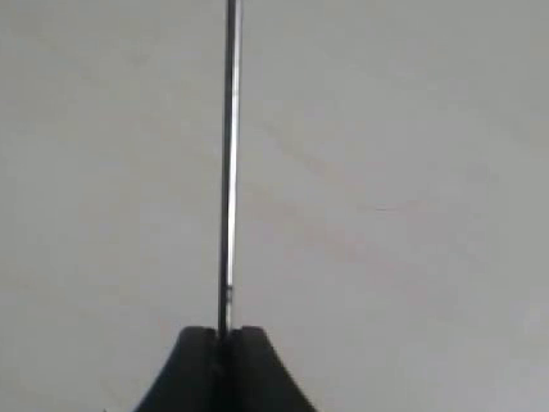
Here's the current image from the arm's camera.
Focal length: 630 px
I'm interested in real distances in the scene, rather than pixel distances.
Please determine how far apart point column 515, row 312 and point column 422, row 150 are.
It comes to 98 mm.
Given 100 mm, is point column 253, row 91 nearer the camera than that? Write 1 for yes and 0 for no.
0
Next, the distance between point column 158, row 84 and point column 253, row 91.
It comes to 50 mm.
camera to point column 515, row 312 distance pls
Estimated at 350 mm.
What depth does the camera see point column 450, row 344 at?
Maybe 342 mm.
From the camera, how far is point column 303, row 157?
Somewhere near 335 mm.
